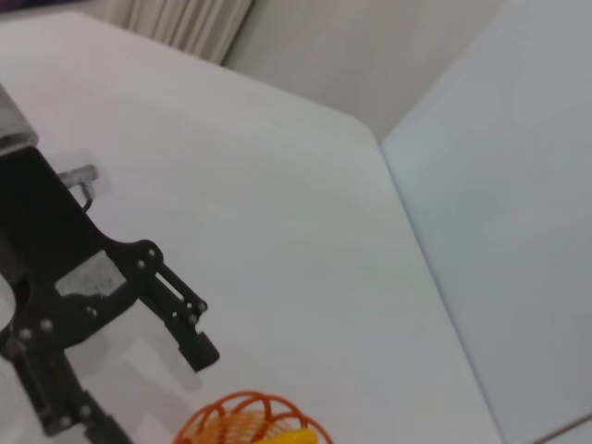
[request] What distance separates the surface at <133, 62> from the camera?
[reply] 538 millimetres
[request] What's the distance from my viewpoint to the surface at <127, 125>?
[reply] 479 millimetres
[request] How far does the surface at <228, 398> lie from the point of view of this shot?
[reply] 337 millimetres
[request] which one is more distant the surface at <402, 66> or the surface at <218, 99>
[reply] The surface at <402, 66>
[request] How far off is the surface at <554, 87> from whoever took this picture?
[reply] 512 millimetres
